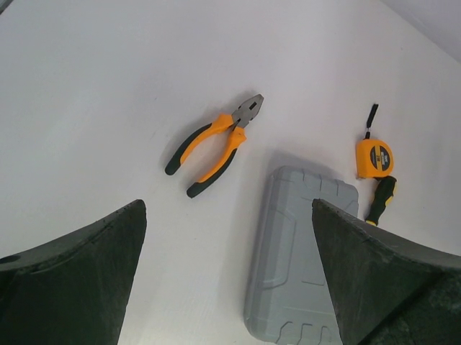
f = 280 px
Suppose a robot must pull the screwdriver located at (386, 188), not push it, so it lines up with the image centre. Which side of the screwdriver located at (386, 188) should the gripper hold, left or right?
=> Left.
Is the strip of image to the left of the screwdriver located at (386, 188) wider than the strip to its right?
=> Yes.
